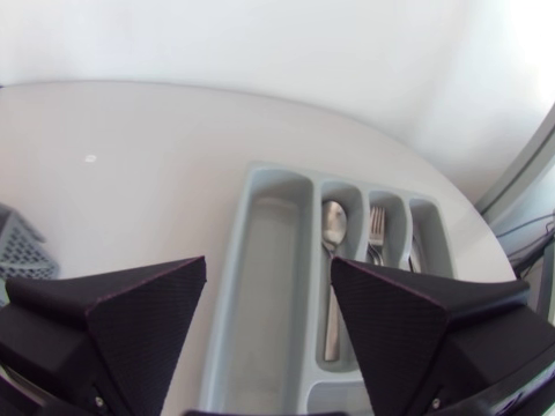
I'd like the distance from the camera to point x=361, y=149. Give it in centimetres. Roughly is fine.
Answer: 48cm
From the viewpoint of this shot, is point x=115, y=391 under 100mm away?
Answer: yes
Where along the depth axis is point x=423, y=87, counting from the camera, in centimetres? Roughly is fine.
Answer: 48cm
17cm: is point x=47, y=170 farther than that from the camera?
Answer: yes
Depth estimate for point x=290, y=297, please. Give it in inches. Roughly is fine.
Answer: 11in
